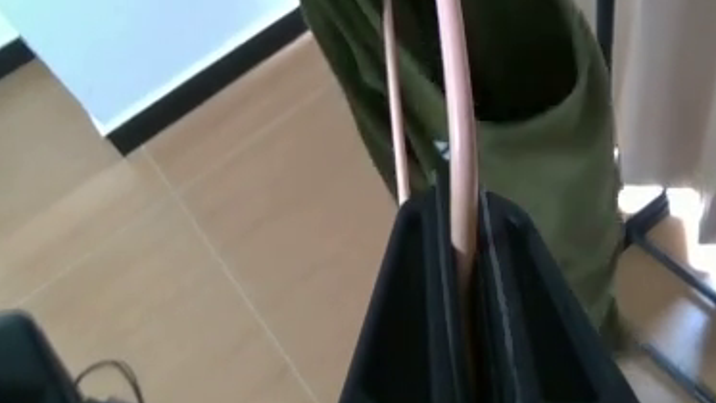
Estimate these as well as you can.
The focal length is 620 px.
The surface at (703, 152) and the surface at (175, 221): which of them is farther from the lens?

The surface at (175, 221).

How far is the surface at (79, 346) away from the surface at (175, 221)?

0.36 m.

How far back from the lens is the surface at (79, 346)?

1.46 m.

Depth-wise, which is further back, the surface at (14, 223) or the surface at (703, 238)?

The surface at (14, 223).

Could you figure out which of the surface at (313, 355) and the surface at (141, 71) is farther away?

The surface at (141, 71).

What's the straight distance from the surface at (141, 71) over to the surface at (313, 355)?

0.96 m.

